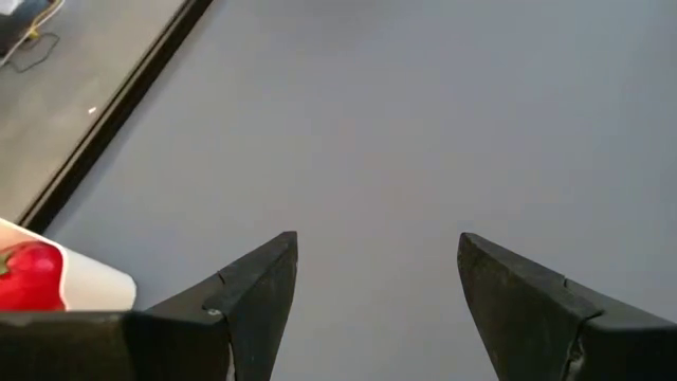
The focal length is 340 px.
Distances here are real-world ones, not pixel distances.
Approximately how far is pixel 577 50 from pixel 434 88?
13.1 centimetres

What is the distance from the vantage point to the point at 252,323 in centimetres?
7.9

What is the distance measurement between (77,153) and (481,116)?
0.422 metres

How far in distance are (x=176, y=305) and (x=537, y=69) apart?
1.147 feet

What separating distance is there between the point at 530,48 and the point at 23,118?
604 mm

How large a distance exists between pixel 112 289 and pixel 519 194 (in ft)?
1.093

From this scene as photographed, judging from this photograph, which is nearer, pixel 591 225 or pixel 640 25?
pixel 591 225

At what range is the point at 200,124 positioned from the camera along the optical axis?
0.372 m

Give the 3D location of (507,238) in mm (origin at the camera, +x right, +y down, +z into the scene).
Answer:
(124, 33, 254)

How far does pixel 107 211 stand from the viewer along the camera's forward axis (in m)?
0.350

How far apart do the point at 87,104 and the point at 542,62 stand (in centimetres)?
51.3

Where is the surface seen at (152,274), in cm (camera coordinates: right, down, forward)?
(-17.0, 7.2, 30.7)

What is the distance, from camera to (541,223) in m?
0.254

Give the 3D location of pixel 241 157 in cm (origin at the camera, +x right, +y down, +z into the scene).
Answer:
(-9.9, -3.7, 34.1)

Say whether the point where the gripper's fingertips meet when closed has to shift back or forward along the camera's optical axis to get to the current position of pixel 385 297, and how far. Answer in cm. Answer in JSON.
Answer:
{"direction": "forward", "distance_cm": 14.6}

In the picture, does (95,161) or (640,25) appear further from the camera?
(95,161)

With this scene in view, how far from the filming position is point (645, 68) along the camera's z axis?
287 millimetres

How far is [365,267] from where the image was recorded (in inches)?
10.57

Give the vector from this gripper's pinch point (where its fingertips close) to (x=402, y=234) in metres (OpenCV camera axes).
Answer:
(0.039, 0.013, 0.164)

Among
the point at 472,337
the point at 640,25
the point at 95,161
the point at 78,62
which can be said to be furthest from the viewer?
the point at 78,62

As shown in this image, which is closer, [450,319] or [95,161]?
[450,319]

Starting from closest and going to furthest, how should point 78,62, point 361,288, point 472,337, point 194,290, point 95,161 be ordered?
point 194,290 → point 472,337 → point 361,288 → point 95,161 → point 78,62

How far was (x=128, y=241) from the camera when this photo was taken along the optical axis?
0.328 metres

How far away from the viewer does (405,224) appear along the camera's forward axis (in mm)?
276

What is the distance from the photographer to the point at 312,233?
0.953 ft

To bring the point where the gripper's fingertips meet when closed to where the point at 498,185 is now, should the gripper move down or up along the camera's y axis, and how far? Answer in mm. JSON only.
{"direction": "up", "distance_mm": 26}

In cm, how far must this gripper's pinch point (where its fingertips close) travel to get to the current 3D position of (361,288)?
16.2
